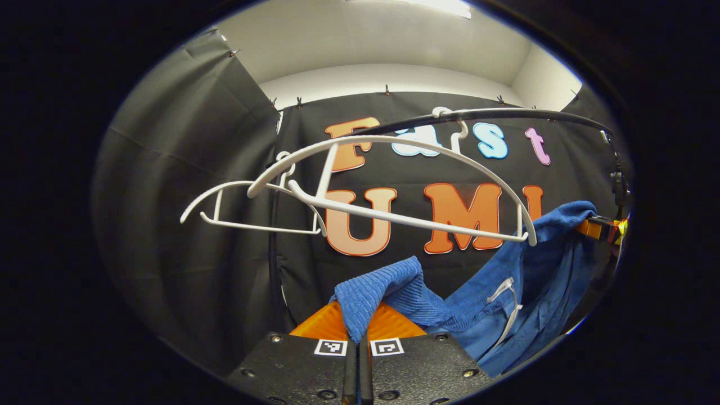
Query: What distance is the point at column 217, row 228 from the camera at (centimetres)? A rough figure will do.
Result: 46 cm
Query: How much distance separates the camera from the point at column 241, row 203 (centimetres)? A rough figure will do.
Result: 59 cm
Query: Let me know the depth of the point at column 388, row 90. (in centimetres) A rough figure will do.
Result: 80 cm
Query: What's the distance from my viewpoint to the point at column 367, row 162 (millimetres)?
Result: 714 mm
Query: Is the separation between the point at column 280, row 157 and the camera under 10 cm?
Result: no
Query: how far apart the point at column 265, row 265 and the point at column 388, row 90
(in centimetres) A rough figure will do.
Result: 117 cm
